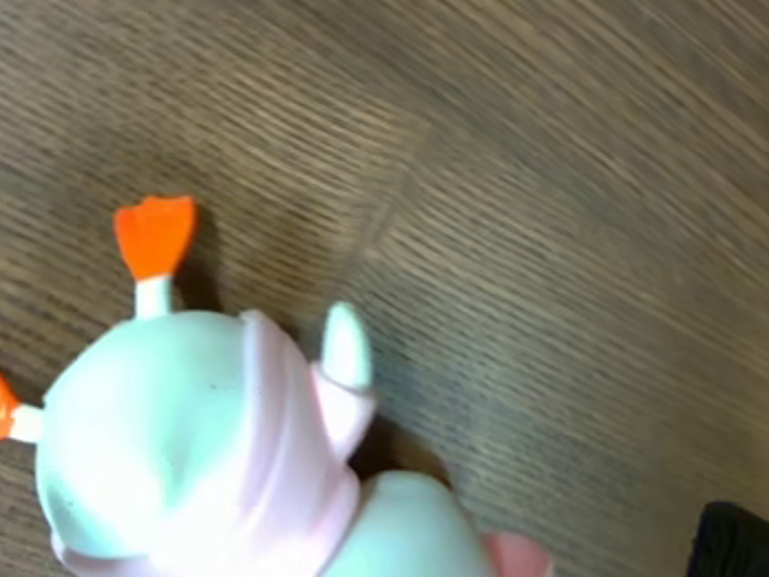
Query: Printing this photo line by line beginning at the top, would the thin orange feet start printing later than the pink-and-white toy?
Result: No.
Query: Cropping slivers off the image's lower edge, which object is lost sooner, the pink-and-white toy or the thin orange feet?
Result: The pink-and-white toy.
